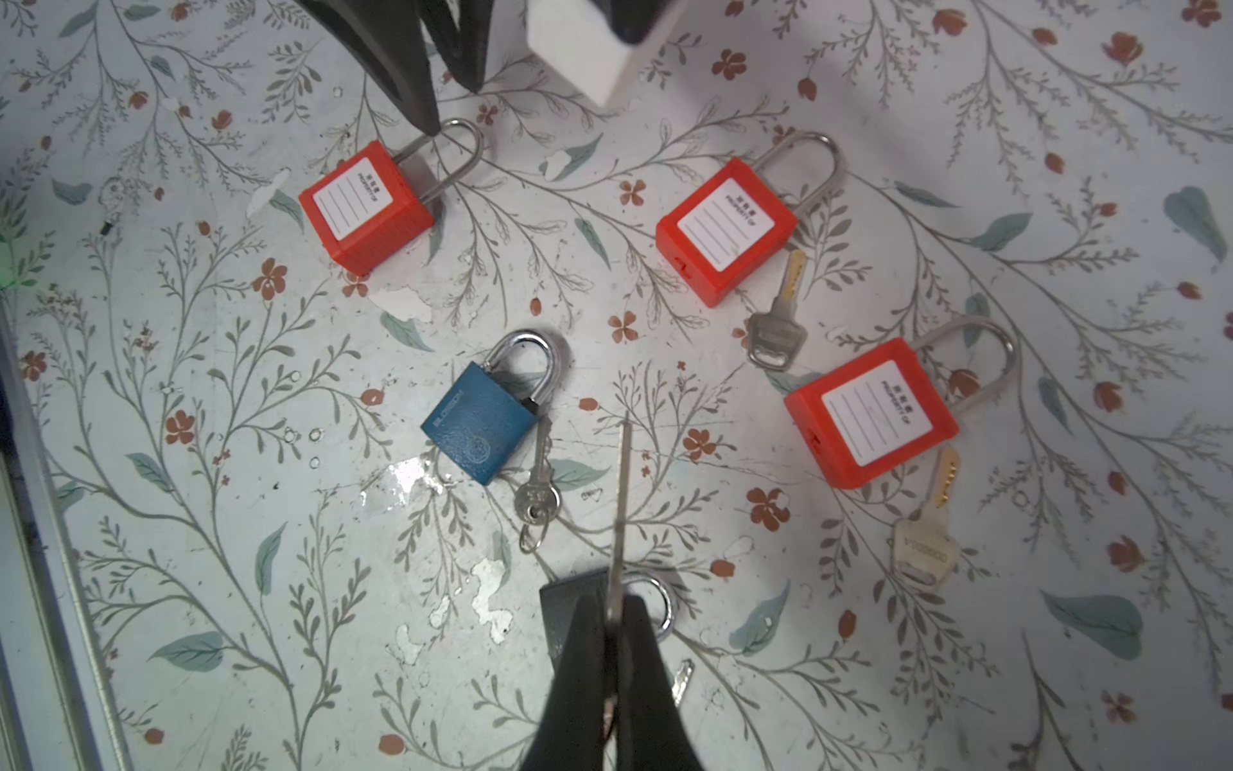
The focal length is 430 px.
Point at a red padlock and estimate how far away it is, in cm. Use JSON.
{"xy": [721, 234], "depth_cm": 17.7}
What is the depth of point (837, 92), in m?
0.206
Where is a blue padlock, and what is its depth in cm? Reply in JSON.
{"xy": [481, 421], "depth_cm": 17.8}
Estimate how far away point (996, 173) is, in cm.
19.2
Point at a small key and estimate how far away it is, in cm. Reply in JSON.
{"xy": [537, 499], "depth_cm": 18.3}
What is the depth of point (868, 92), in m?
0.205
